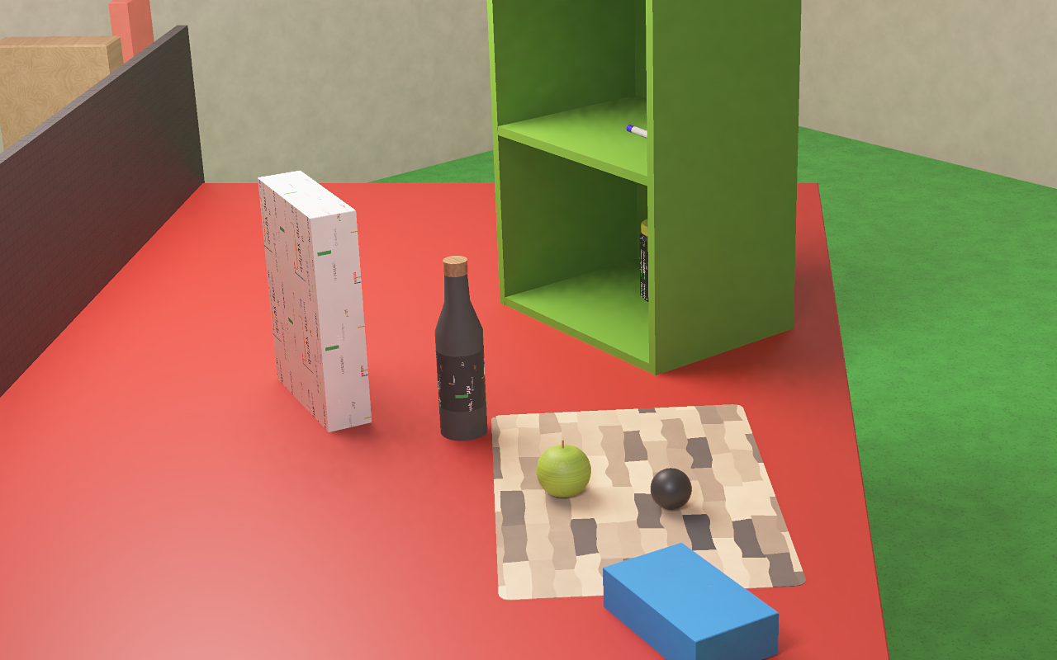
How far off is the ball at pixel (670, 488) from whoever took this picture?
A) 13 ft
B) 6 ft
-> B
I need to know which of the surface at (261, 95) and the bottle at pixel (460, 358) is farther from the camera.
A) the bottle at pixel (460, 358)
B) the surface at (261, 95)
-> B
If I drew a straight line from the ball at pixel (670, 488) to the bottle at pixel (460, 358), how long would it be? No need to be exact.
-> 1 ft
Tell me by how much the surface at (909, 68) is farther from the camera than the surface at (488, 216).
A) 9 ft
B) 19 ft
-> A
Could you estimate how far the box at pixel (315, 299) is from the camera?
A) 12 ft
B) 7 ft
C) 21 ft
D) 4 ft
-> B
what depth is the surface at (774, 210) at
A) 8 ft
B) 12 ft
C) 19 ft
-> A
